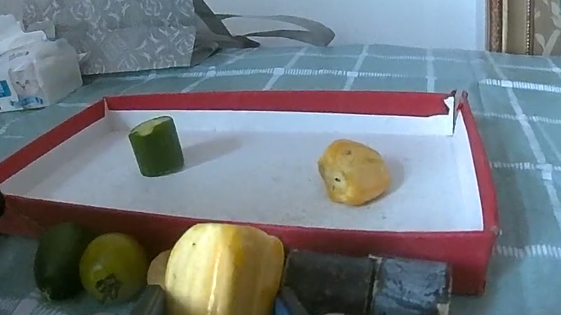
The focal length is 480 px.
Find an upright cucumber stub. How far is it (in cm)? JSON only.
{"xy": [157, 145], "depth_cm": 33.2}
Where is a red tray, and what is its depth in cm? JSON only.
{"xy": [483, 185], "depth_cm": 22.7}
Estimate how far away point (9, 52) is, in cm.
57.1
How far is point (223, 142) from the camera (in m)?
0.383
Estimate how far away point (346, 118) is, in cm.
37.1
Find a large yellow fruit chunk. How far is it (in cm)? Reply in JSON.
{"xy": [223, 305], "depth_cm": 12.1}
